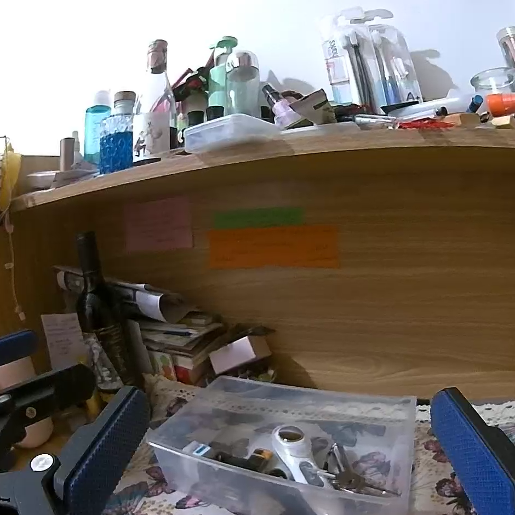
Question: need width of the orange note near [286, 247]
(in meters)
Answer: Something like 0.06 m.

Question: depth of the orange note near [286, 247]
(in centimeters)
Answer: Maybe 50 cm.

